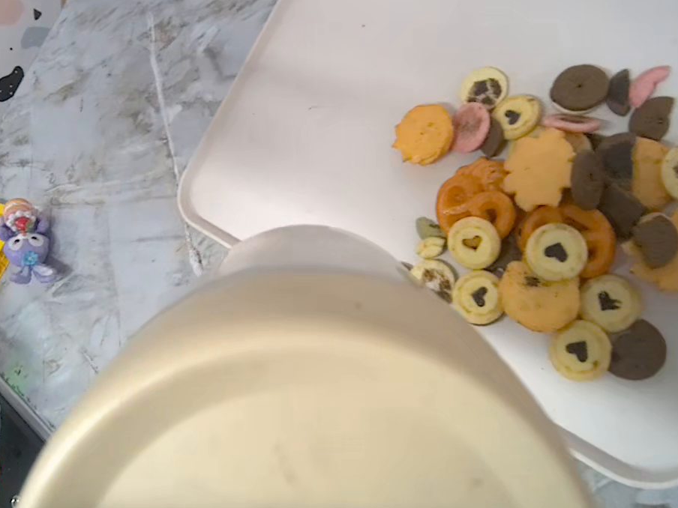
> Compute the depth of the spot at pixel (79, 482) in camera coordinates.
60 mm.
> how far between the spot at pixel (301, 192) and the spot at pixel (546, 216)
170 mm.
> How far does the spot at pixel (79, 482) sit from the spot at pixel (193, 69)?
458 mm.
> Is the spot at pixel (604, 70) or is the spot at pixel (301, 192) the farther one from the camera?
The spot at pixel (301, 192).
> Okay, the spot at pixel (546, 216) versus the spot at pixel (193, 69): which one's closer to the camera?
The spot at pixel (546, 216).
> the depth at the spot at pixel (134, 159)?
460 mm.
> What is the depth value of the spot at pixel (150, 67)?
489 mm.
